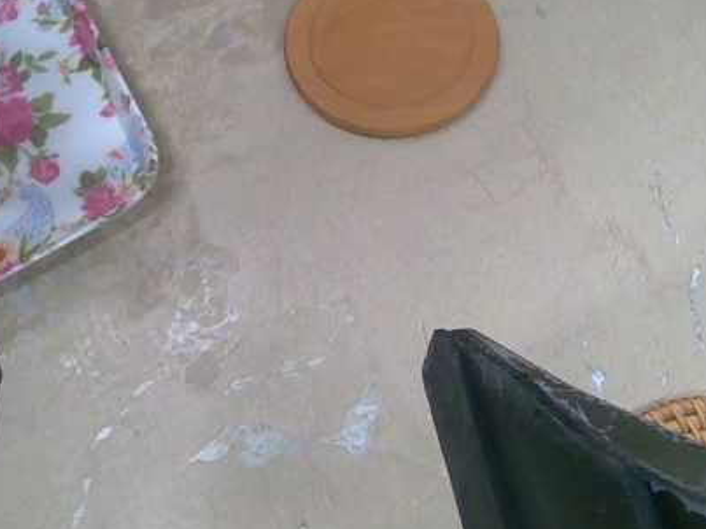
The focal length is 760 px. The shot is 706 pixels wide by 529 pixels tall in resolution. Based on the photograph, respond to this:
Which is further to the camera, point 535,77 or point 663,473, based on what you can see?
point 535,77

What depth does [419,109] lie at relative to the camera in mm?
311

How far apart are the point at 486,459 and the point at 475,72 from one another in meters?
0.22

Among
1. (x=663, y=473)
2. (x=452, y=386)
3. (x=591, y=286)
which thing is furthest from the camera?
(x=591, y=286)

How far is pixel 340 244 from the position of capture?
30.1 cm

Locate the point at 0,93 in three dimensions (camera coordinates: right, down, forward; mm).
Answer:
(-159, -77, 318)

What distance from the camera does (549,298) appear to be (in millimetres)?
295

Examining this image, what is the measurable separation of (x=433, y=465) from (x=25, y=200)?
0.639ft

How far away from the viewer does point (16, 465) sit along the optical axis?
27.6cm

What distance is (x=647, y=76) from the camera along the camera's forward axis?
0.32m

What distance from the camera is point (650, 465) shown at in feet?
0.28

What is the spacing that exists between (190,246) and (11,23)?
0.469 feet

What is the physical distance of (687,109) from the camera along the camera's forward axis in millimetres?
317

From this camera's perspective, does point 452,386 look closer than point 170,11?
Yes

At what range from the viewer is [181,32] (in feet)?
1.08

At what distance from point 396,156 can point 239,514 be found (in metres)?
0.15

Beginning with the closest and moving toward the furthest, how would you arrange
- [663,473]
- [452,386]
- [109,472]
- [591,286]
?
[663,473] → [452,386] → [109,472] → [591,286]

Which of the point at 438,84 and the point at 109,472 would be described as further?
the point at 438,84

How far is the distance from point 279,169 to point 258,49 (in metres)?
0.06

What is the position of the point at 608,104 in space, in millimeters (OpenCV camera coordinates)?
(102, -66, 318)

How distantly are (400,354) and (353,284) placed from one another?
3.2 centimetres

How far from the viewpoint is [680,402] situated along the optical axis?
282 mm

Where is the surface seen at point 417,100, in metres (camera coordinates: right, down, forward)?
(0.026, -0.067, 0.312)
